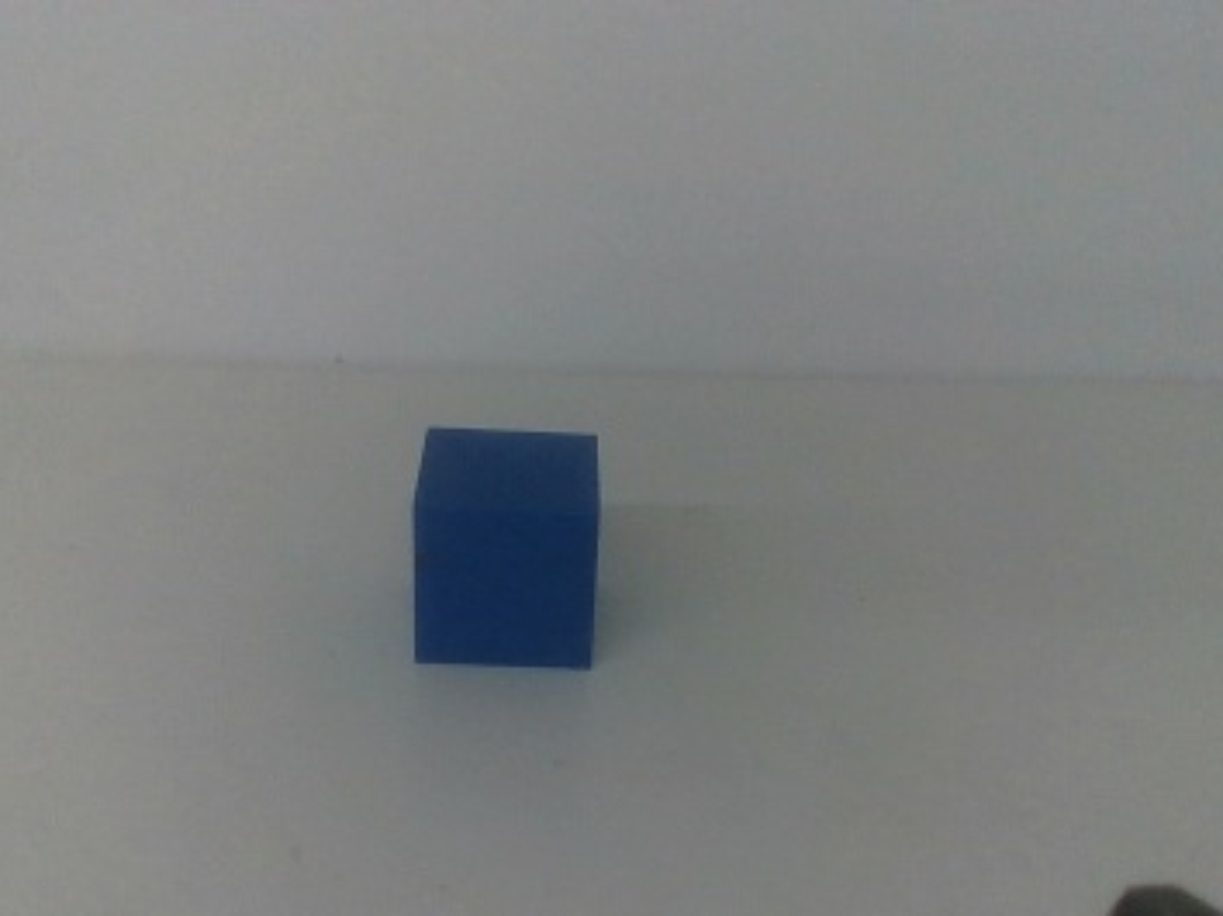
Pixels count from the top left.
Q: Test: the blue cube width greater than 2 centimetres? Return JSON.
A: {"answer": true}
